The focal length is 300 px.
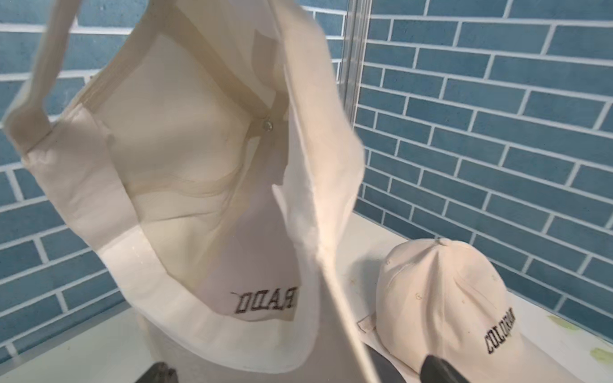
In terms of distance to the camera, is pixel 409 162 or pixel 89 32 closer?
pixel 89 32

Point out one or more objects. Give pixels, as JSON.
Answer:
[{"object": "hanging cream cap", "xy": [203, 166]}]

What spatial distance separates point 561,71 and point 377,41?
0.307 metres

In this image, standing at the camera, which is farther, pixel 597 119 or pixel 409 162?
pixel 409 162

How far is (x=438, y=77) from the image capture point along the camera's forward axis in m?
0.561

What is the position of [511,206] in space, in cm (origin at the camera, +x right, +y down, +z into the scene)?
(35.9, 2.6, 53.8)

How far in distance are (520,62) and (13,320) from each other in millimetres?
773

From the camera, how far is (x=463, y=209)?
0.596 meters

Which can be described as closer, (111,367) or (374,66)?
(111,367)

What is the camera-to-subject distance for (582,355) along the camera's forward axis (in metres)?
0.433

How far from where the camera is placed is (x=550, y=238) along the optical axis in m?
0.512

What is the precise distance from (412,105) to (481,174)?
0.178 metres

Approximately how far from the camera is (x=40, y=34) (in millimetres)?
291

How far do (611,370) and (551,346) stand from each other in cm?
7.0

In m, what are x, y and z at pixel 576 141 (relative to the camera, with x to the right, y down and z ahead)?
(0.397, -0.069, 0.457)

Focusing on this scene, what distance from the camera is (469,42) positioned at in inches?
20.19

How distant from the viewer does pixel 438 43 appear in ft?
1.792

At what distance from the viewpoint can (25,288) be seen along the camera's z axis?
1.157ft
